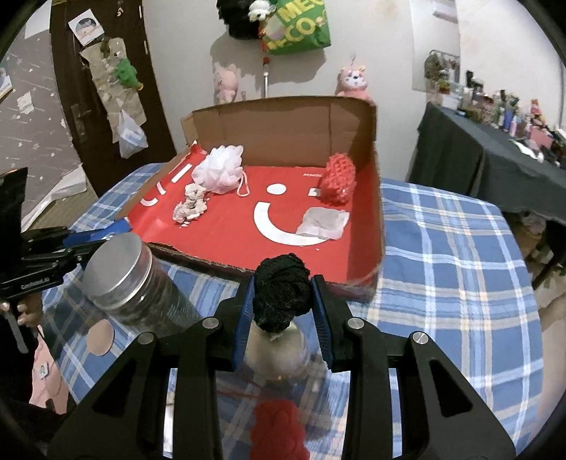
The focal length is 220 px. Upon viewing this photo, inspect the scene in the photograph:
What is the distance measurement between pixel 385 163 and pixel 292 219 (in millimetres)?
1174

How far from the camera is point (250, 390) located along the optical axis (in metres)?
0.148

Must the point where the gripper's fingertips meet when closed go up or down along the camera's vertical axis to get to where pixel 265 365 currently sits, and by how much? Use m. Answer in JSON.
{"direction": "down", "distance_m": 0.043}

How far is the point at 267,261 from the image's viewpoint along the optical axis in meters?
0.122

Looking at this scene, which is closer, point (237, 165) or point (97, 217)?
point (237, 165)

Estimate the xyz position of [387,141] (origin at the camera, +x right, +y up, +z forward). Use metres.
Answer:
(0.633, 0.499, 1.117)

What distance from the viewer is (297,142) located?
1.234 feet

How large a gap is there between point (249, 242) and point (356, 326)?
0.217 m

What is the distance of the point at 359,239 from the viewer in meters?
0.252

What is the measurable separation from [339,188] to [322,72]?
1050mm

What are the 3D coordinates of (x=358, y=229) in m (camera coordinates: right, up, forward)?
(0.099, -0.005, 0.266)

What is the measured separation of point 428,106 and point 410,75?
7.63 inches

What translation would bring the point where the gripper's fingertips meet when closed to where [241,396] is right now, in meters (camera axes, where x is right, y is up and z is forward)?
(-0.035, -0.111, 0.015)

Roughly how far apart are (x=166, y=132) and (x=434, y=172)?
1874 millimetres

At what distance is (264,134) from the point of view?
0.384 metres

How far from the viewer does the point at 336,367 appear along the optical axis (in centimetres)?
6.5

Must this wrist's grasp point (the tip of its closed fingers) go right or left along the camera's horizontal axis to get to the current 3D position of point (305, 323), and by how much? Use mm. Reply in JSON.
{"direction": "right", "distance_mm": 22}

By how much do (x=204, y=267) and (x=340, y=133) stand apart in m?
0.296

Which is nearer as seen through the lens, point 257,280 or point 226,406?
point 257,280

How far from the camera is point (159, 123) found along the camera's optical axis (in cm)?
140.5

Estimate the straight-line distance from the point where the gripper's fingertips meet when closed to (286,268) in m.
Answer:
0.020

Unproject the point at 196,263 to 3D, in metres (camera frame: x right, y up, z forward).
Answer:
(-0.095, -0.042, 0.231)

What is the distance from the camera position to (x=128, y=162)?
1.212m

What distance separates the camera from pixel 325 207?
0.316 m

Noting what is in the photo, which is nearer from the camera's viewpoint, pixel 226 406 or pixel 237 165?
pixel 226 406

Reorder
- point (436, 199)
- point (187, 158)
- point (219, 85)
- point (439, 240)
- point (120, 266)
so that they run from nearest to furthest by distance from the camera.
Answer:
point (120, 266) < point (439, 240) < point (436, 199) < point (187, 158) < point (219, 85)

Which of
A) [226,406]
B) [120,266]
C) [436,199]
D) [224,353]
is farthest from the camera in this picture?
[436,199]
